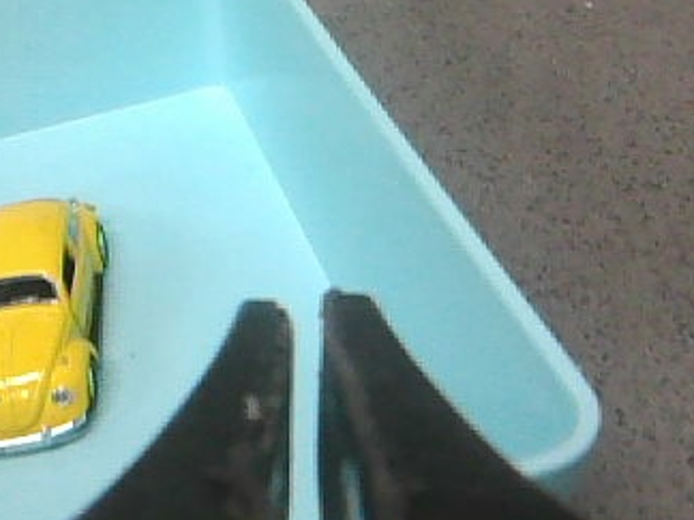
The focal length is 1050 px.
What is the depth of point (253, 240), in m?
0.406
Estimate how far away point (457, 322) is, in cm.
26.1
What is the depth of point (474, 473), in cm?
7.5
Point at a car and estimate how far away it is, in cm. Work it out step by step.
Position in the image: (22, 371)
Endpoints: (14, 453), (35, 199)
Apparent size = √((35 − 14)² + (453 − 199)²) = 255 px
True size ≈ 8.7 cm
Distance = focal length × true size ÷ apparent size = 1050 × 8.7 ÷ 255 = 35.8 cm
